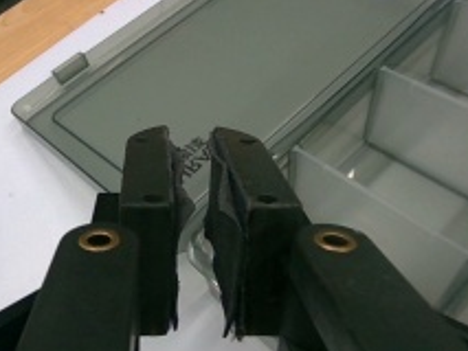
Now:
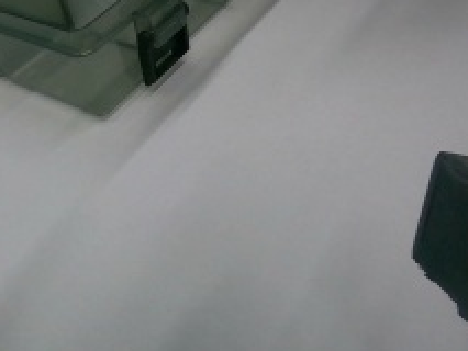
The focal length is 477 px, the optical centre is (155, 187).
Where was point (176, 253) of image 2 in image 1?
out of view
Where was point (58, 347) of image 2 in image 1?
out of view
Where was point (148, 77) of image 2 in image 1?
out of view
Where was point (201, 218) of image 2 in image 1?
out of view
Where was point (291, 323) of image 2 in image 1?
out of view
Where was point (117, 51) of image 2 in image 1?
out of view
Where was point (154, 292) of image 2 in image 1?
out of view
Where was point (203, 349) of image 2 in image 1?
out of view
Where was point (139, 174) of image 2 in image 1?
out of view
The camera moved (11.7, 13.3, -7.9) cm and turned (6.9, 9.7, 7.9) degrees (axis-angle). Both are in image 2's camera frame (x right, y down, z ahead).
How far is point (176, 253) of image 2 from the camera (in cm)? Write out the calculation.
Match in image 1: out of view, so can't triangulate
Estimated depth ≈ 14.9 cm
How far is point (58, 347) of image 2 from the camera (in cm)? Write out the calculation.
Match in image 1: out of view, so can't triangulate
Estimated depth ≈ 13.5 cm
